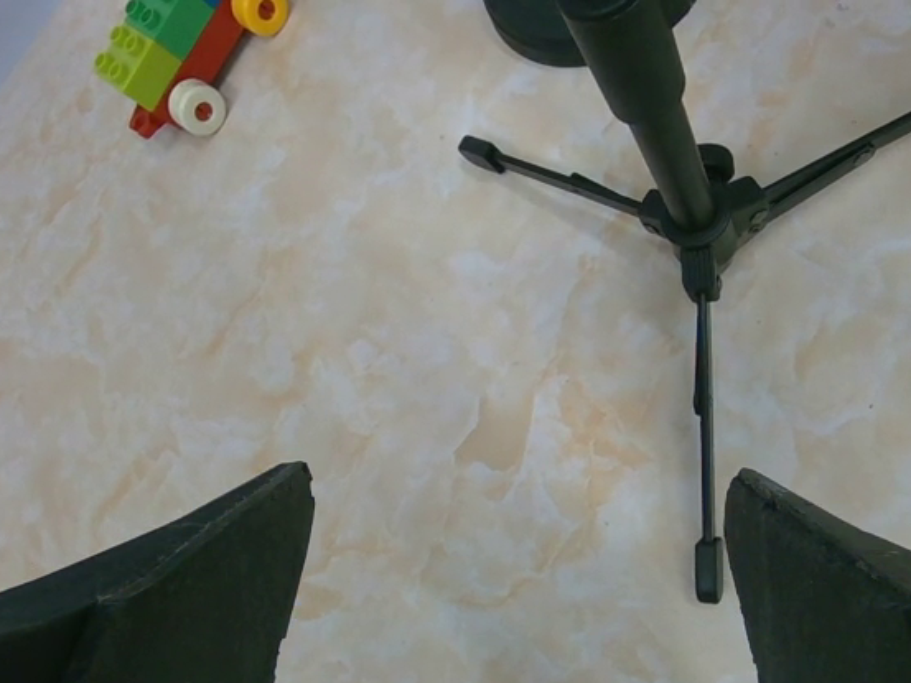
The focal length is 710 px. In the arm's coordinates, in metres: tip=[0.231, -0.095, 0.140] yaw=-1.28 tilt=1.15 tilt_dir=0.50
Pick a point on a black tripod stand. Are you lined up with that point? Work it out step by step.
Black tripod stand: at (705, 209)
Where the gripper would land if it went straight down: (658, 519)
Offset right in the image ~ 0.034 m
Offset up in the image ~ 0.089 m
Image right, in the arm's axes = (cos(yaw), sin(yaw)) = (cos(-1.28), sin(-1.28)) = (0.287, -0.958)
Image up, in the arm's axes = (-sin(yaw), cos(yaw)) = (0.958, 0.287)
Move = offset right * image right + offset up * image up = 0.034 * (0.287, -0.958) + 0.089 * (0.958, 0.287) = (0.095, -0.007) m
Target = tip + move = (0.231, -0.095) + (0.095, -0.007) = (0.326, -0.102) m
Distance to move = sqrt(0.095**2 + (-0.007)**2) = 0.095 m
Lined up (within 0.02 m)? 0.095 >= 0.02, so no
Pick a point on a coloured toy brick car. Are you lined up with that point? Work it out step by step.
Coloured toy brick car: at (177, 37)
Where the gripper would land if it went straight down: (658, 519)
Offset right in the image ~ -0.228 m
Offset up in the image ~ 0.250 m
Image right, in the arm's axes = (cos(yaw), sin(yaw)) = (cos(-1.28), sin(-1.28)) = (0.287, -0.958)
Image up, in the arm's axes = (-sin(yaw), cos(yaw)) = (0.958, 0.287)
Move = offset right * image right + offset up * image up = -0.228 * (0.287, -0.958) + 0.250 * (0.958, 0.287) = (0.174, 0.290) m
Target = tip + move = (0.231, -0.095) + (0.174, 0.290) = (0.405, 0.195) m
Distance to move = sqrt(0.174**2 + 0.290**2) = 0.338 m
Lined up (within 0.02 m)? 0.338 >= 0.02, so no
